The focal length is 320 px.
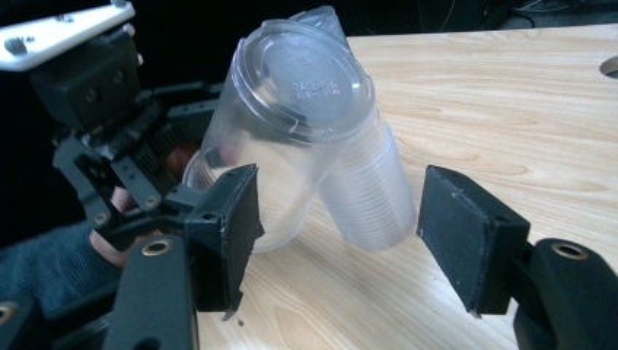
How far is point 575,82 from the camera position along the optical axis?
0.318 meters

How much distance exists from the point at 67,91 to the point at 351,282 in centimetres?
22.6

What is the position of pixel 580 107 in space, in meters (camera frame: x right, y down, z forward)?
(0.255, -0.064, 0.293)

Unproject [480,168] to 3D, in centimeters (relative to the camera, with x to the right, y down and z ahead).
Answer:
(15.8, -0.7, 28.9)

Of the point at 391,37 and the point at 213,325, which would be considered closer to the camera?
the point at 213,325

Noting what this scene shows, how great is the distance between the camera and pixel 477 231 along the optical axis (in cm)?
7.4

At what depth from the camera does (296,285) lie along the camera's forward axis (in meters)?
0.278

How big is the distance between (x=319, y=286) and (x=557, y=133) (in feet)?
0.828

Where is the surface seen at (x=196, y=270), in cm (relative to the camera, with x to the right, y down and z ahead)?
(-2.5, 2.1, 7.1)

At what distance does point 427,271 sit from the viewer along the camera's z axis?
0.239 metres

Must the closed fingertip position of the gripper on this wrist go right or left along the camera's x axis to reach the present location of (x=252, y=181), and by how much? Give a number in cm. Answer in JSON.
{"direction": "left", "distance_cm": 2.5}

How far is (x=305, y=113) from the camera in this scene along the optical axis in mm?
123

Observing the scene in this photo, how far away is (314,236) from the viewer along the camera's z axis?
31.1 centimetres

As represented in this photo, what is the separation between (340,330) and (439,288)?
0.079 m

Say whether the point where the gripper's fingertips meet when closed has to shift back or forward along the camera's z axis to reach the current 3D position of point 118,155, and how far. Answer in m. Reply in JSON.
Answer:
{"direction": "forward", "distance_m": 0.052}

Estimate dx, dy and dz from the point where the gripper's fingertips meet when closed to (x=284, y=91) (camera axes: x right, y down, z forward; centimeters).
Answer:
(-1.8, -4.1, 1.1)

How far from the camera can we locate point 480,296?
75mm

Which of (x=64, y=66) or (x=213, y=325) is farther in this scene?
(x=213, y=325)

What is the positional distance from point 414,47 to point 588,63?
0.787 ft

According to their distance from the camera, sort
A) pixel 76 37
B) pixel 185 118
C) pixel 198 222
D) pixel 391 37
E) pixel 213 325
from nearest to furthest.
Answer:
pixel 198 222 < pixel 76 37 < pixel 185 118 < pixel 213 325 < pixel 391 37

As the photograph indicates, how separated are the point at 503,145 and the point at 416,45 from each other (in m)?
0.291

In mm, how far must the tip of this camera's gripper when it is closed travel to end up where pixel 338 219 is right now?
158

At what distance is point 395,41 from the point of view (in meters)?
0.566

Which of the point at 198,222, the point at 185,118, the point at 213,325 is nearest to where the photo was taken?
the point at 198,222

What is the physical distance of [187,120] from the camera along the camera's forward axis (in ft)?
0.617

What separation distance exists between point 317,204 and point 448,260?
255mm

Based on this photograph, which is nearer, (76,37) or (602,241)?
(76,37)
